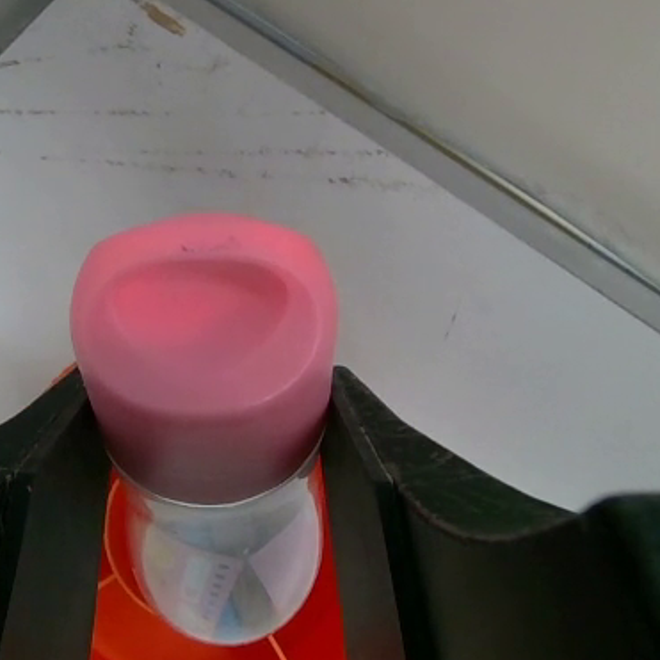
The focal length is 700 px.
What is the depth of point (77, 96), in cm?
39.2
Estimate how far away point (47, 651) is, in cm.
9.2
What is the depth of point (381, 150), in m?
0.399
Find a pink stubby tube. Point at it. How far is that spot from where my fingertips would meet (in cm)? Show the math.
Where the fingertips would meet: pixel (221, 377), depth ≈ 14.9 cm
Pink stubby tube: pixel (201, 313), depth ≈ 11.5 cm
Forward = object depth − fingertip depth = 11.5 − 14.9 = -3.4 cm
Right of the fingertips ≈ -0.2 cm
Down from the fingertips ≈ -1.4 cm
Total distance = √(forward² + right² + down²) = √((-3.4)² + (-0.2)² + (-1.4)²) = 3.7 cm
